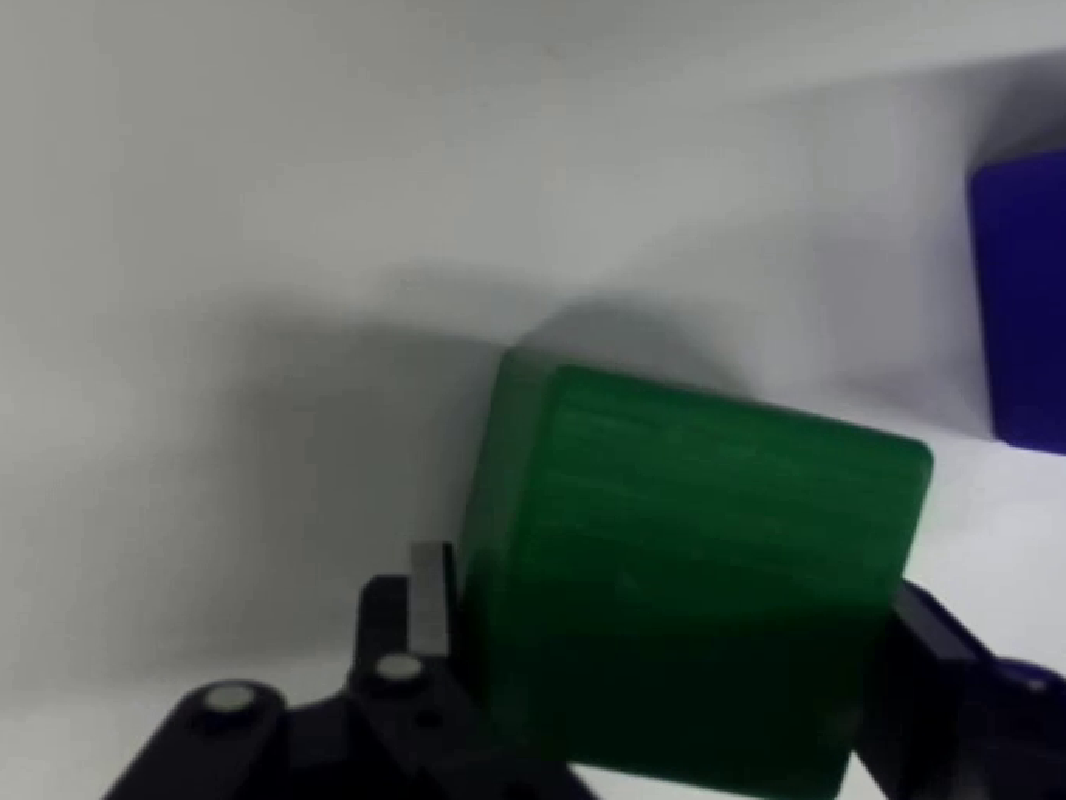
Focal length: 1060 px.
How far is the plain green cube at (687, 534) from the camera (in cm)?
14.2
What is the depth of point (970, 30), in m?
0.181
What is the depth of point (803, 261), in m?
0.183
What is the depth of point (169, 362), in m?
0.169
